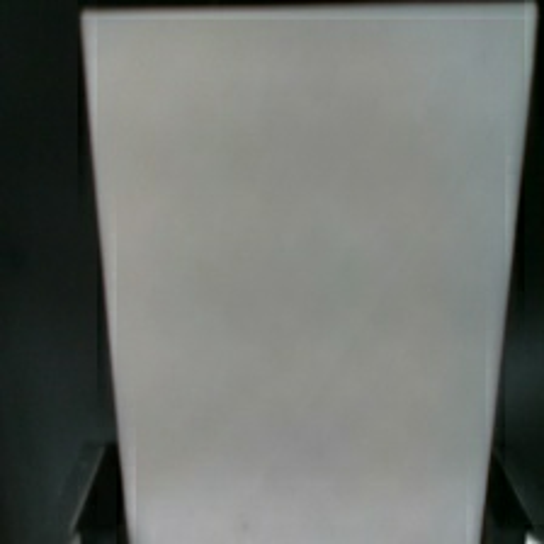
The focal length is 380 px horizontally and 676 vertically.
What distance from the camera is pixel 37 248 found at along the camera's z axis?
0.088 meters

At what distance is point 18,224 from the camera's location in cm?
8.7

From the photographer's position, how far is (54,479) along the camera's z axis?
9.9 cm

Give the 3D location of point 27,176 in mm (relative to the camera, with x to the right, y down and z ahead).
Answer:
(-54, -11, 85)

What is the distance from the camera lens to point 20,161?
84mm

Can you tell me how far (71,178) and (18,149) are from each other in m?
0.012

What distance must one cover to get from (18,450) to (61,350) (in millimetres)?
21

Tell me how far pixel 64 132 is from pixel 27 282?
2.3 cm

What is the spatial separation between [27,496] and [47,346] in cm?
2.6

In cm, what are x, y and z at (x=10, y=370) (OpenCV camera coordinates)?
(-6.4, 1.4, 9.3)

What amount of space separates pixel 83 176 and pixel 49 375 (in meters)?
0.030

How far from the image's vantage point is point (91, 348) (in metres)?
0.092

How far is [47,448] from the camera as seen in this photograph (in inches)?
3.83

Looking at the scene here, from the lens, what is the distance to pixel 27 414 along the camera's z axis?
0.095m

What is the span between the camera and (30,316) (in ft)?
0.298

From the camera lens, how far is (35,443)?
3.82 inches

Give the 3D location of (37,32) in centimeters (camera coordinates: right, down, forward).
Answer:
(-4.9, -2.7, 7.9)
